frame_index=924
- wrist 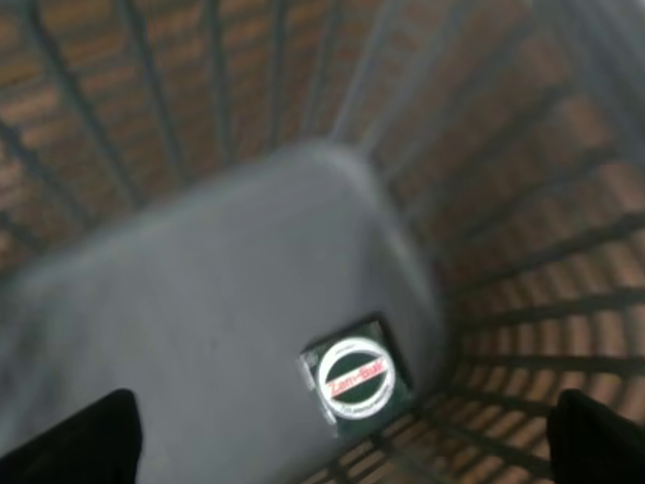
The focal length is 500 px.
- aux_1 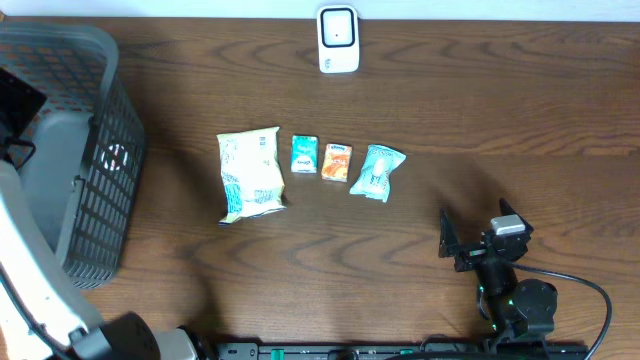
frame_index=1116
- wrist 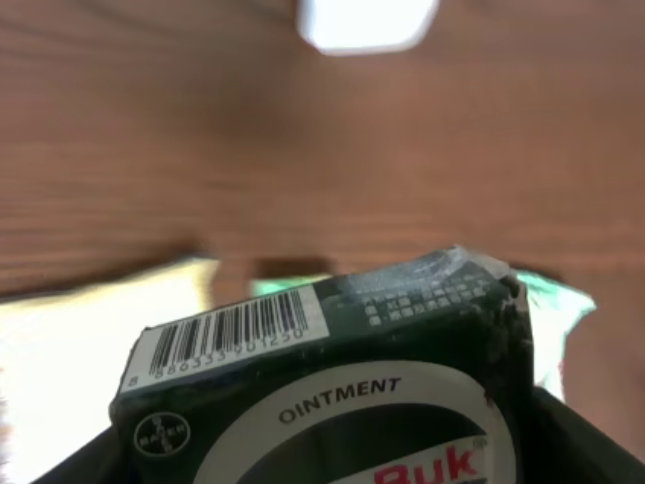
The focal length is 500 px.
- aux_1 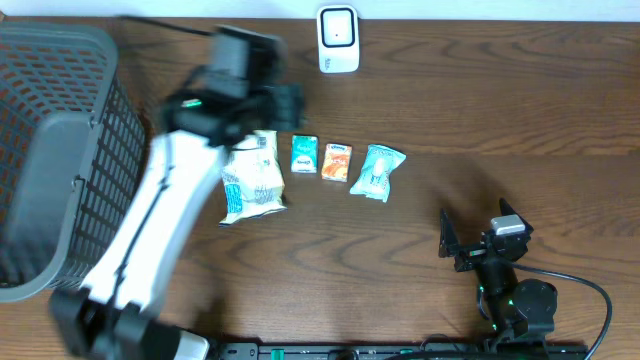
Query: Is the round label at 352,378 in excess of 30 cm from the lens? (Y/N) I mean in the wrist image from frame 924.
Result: Y
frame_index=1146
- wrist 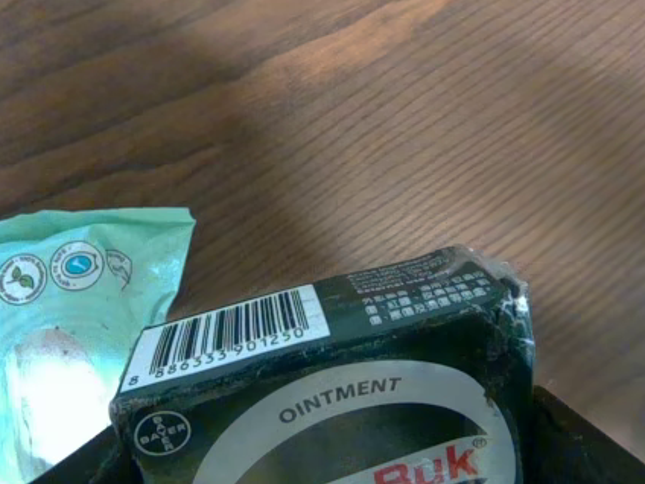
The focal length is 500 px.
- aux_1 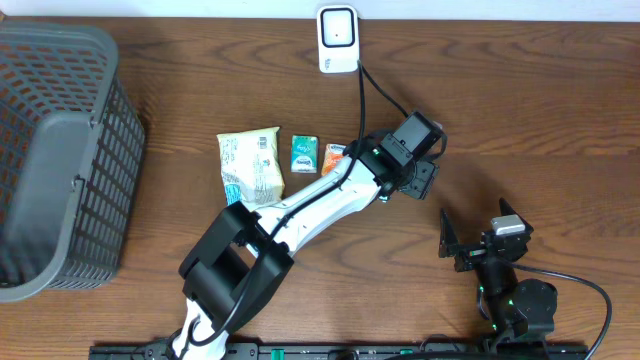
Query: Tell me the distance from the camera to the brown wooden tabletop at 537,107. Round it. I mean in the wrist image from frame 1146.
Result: The photo places the brown wooden tabletop at 537,107 at a depth of 21 cm.
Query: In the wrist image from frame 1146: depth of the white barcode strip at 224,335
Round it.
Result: The camera sees the white barcode strip at 224,335 at a depth of 8 cm.
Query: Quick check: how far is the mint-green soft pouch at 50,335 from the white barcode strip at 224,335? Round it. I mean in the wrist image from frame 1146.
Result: The white barcode strip at 224,335 lies at a distance from the mint-green soft pouch at 50,335 of about 9 cm.
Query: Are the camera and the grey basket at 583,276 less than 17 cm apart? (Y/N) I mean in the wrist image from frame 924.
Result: N
